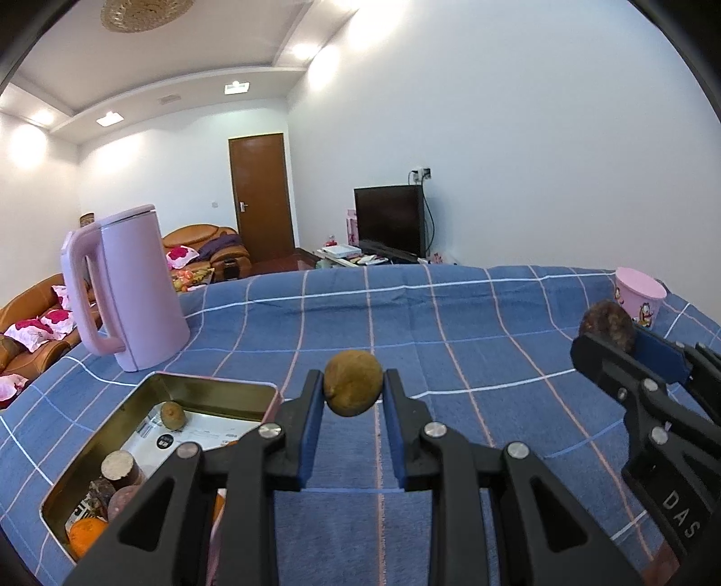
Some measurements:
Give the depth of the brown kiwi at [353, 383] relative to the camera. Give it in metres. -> 0.106 metres
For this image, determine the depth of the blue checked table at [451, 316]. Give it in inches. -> 13.7 inches
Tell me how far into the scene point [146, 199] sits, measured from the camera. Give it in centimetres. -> 296.4 centimetres
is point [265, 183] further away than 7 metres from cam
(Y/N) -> N
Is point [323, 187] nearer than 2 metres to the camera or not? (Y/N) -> N
